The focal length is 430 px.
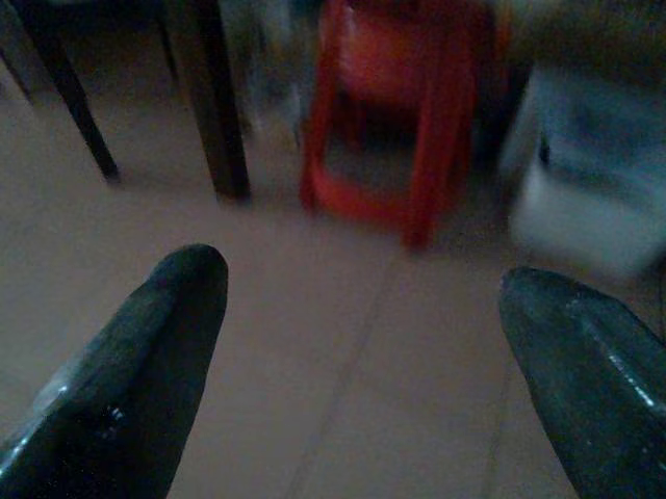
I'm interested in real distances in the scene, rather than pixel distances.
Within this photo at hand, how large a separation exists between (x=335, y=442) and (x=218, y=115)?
0.650 m

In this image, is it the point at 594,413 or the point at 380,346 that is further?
the point at 380,346

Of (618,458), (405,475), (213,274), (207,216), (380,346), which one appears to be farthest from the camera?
(207,216)

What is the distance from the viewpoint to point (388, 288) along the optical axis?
0.902m

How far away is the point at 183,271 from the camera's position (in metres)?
0.081

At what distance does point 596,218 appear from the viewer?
0.864m

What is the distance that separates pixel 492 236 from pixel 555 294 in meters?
0.984

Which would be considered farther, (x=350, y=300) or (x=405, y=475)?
(x=350, y=300)

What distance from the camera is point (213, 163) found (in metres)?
0.928

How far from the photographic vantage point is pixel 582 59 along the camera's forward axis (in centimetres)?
88.7

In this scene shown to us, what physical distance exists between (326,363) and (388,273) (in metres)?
0.243

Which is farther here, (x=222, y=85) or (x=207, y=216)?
(x=207, y=216)

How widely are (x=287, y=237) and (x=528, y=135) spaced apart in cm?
61.2

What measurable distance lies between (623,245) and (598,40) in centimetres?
42.8

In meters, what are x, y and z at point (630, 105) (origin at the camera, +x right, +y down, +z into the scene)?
(0.628, -0.309, 0.901)

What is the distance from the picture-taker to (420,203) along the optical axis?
0.851 metres

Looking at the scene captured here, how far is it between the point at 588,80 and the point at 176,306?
108.1cm

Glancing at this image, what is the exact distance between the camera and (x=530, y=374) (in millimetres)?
85

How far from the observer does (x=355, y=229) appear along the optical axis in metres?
0.995

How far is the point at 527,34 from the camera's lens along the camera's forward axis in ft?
2.945

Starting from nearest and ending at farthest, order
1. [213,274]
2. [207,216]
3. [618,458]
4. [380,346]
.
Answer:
[618,458] < [213,274] < [380,346] < [207,216]

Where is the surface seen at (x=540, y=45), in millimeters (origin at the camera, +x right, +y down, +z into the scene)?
(436, -439, 900)

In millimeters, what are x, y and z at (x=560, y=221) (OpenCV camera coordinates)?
(481, -58, 907)
